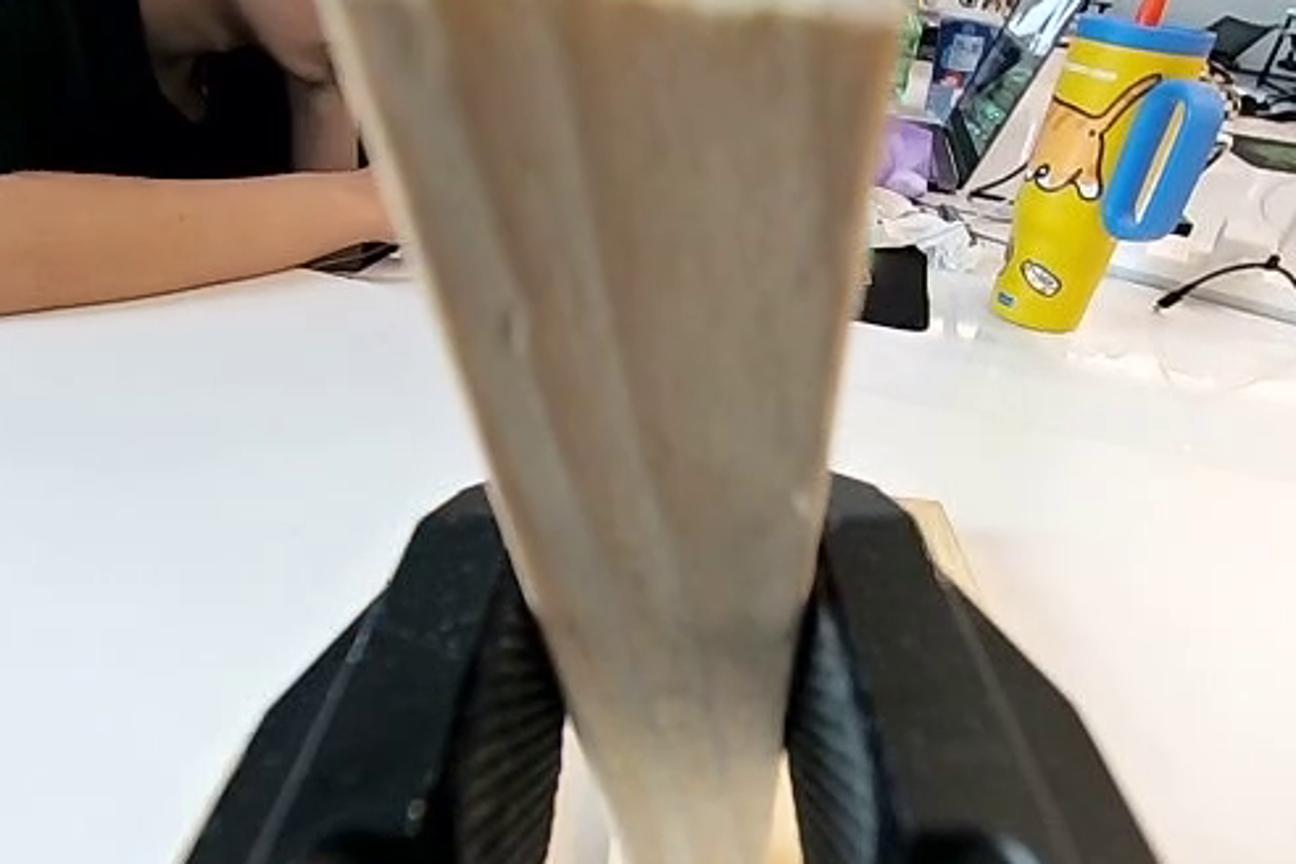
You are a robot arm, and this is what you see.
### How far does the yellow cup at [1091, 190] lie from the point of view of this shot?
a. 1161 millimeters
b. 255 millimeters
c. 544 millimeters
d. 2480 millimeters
c.

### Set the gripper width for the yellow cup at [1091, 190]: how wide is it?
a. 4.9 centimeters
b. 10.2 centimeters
b.

